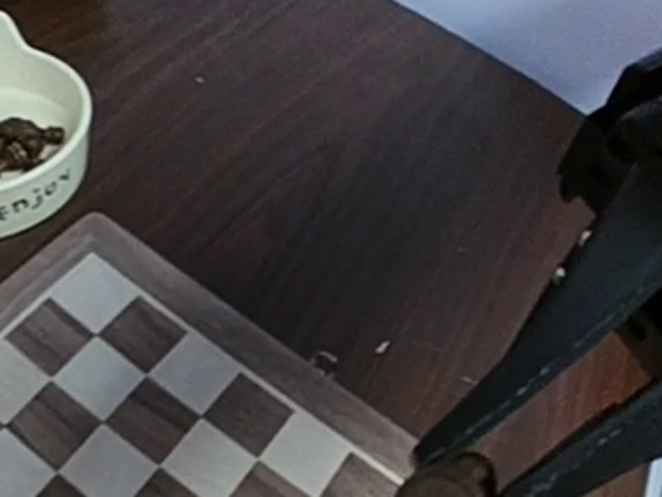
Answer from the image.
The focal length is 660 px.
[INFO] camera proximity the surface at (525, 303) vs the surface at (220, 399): the surface at (220, 399)
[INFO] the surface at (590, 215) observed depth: 19.5 in
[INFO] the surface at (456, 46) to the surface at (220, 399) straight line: 17.2 in
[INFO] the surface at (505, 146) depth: 20.2 in
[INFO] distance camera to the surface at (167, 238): 14.1 in
